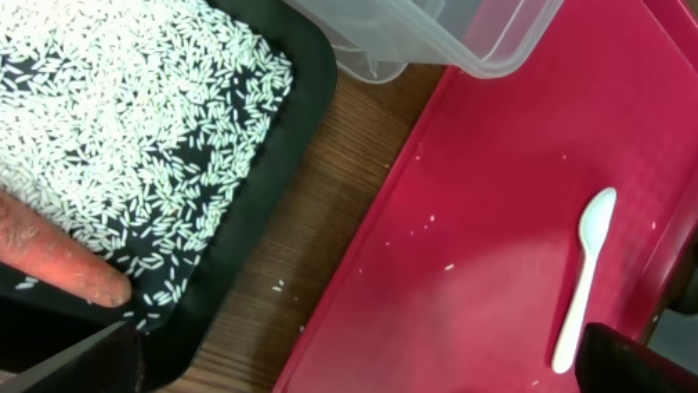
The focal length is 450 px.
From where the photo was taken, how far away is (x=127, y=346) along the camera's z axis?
0.09m

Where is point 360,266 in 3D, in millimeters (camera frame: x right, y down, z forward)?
(7, 43, 279)

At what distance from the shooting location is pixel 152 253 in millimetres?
228

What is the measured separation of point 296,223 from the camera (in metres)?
0.26

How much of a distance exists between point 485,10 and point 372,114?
9.5 cm

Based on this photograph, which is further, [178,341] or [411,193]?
[411,193]

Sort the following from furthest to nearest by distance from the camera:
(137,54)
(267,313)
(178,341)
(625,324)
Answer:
(625,324) > (267,313) > (178,341) > (137,54)

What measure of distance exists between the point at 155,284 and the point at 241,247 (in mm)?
48

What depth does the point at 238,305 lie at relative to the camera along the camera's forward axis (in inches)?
10.08

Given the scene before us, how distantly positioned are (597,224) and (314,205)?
0.777 feet

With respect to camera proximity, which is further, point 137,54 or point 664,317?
point 664,317

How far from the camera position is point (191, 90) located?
22.0 centimetres

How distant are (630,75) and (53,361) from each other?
0.39 m

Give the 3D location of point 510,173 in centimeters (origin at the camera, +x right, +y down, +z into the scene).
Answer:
(11.3, -1.6, 30.9)

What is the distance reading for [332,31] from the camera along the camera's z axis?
0.24 m

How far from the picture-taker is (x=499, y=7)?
0.18m

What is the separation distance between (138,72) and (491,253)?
0.25m

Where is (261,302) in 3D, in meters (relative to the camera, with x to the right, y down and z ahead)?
(-0.050, 0.061, 0.261)

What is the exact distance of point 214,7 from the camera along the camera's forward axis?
21.6 cm

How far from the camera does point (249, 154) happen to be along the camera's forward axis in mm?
237

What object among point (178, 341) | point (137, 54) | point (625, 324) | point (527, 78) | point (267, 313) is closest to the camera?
point (137, 54)

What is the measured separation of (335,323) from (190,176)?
0.12 m

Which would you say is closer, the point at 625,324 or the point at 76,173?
the point at 76,173
